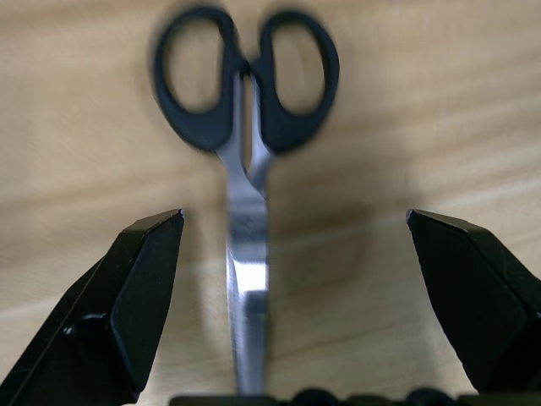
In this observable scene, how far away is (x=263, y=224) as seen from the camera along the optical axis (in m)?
0.110

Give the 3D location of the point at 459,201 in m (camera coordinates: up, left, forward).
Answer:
(0.001, -0.070, 0.123)

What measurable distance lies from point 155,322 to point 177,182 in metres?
0.049

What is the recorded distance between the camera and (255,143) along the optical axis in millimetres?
113

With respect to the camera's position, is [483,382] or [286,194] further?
[286,194]

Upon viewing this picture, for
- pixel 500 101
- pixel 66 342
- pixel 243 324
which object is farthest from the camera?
pixel 500 101

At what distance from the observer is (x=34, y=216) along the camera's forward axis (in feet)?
0.355

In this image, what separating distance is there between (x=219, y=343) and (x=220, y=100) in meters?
0.079

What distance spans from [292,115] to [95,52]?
0.238 feet

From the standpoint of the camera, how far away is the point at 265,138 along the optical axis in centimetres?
11.3

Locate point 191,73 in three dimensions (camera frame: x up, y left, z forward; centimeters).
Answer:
(4.6, 2.8, 11.6)

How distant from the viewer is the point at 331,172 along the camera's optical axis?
11.9 cm

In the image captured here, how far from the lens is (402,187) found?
0.121 metres

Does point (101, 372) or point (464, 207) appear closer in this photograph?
point (101, 372)

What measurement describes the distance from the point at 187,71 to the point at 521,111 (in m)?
0.128

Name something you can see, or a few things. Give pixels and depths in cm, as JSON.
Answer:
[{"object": "black-handled scissors", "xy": [244, 169], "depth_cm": 11.2}]

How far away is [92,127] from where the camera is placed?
0.113 metres

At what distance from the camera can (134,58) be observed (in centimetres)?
11.6
